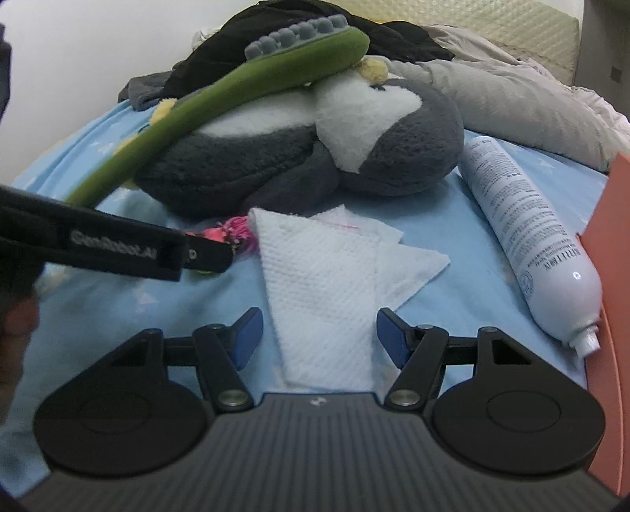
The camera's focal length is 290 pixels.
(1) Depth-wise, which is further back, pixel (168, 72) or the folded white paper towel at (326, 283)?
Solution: Pixel (168, 72) is farther.
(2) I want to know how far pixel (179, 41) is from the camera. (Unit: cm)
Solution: Roughly 124.1 cm from the viewpoint.
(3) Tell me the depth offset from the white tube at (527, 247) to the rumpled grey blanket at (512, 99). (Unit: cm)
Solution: It's 16.8 cm farther away.
